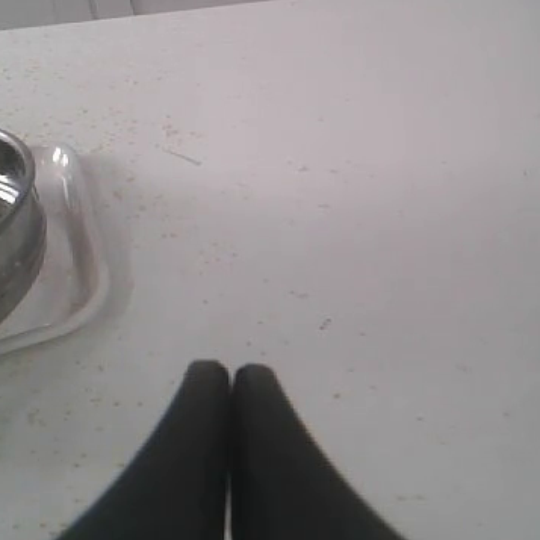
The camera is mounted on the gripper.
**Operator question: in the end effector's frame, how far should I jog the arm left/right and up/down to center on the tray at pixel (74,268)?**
left: 8.2 centimeters, down: 9.5 centimeters

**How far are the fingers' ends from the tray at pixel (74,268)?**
30.2 centimeters

